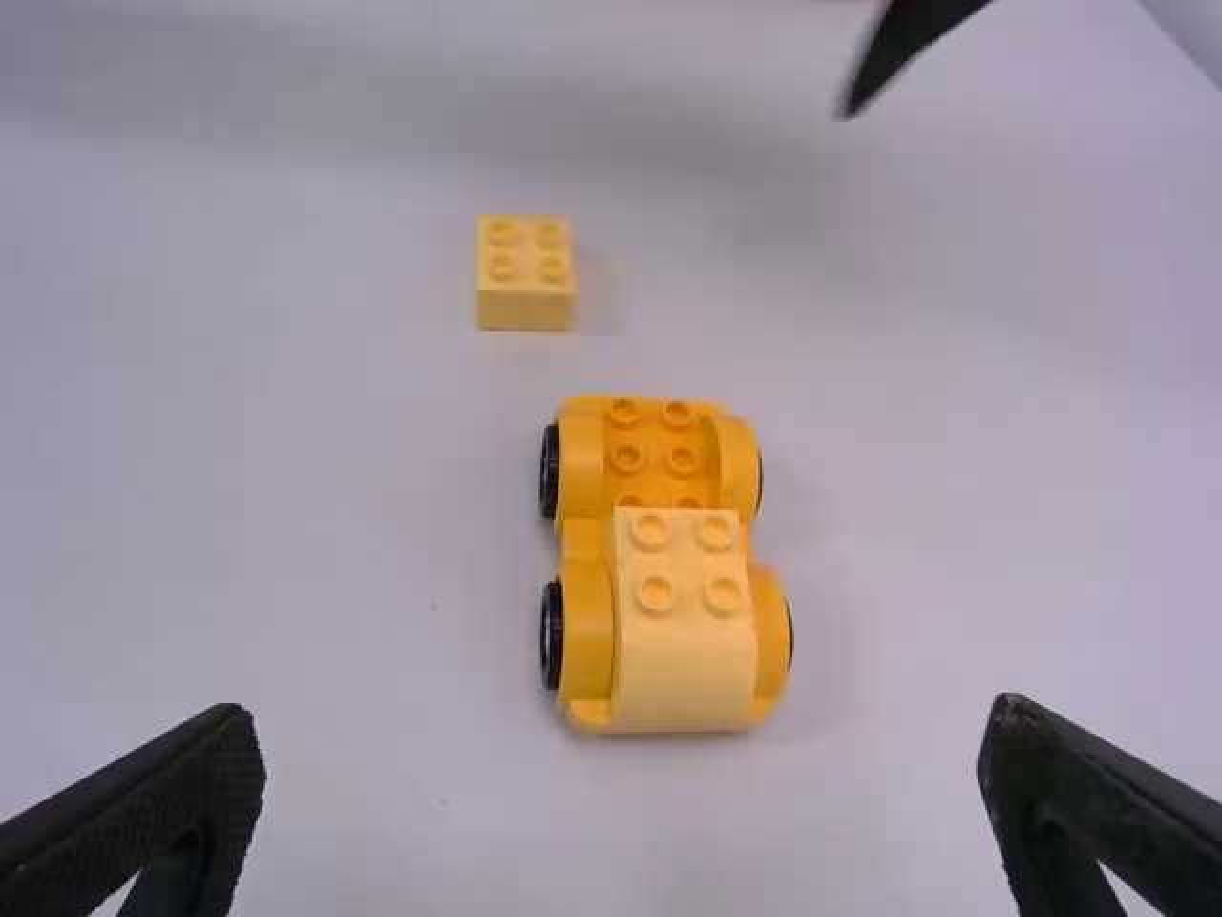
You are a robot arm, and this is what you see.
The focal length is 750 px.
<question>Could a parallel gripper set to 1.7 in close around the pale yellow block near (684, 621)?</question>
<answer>yes</answer>
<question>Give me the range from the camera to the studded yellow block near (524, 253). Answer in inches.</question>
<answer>9.8 in</answer>
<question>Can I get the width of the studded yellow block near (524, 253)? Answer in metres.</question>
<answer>0.031 m</answer>
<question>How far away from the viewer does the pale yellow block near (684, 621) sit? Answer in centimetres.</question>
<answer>16.8 cm</answer>
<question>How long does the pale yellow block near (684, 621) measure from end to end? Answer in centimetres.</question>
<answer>5.1 cm</answer>
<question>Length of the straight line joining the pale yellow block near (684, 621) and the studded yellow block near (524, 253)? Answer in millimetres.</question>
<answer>140 mm</answer>
